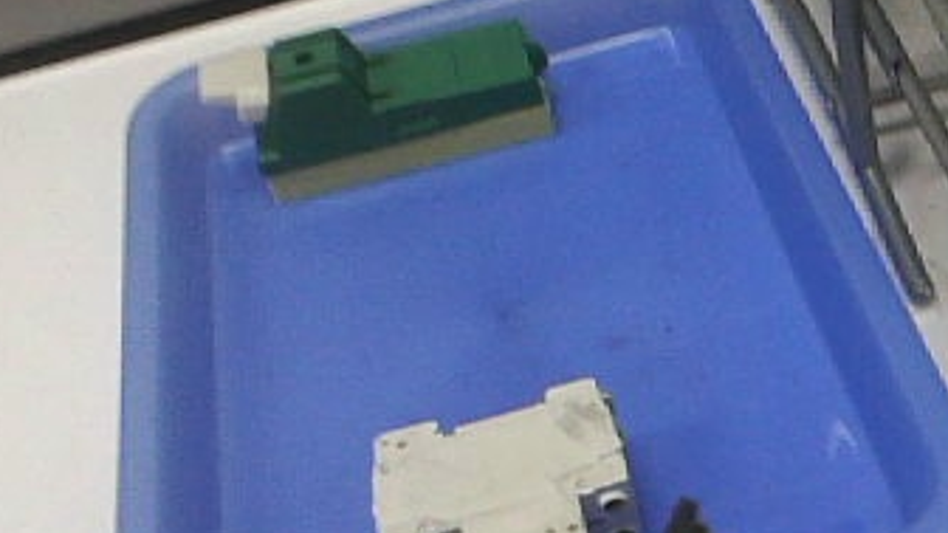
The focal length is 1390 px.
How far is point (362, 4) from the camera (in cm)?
64.2
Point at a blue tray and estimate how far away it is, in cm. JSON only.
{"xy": [672, 249], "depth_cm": 51.0}
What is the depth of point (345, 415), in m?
0.481
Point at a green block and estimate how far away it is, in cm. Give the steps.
Pixel: (359, 117)
Endpoints: (261, 125), (547, 57)
Size in the image = sqrt((547 - 261)^2 + (125 - 57)^2) = 294 px
Physical size ≈ 11.4 cm
Distance from the camera = focal length * physical size / size in the image = 1390 * 11.4 / 294 = 53.9 cm
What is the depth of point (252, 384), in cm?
49.7
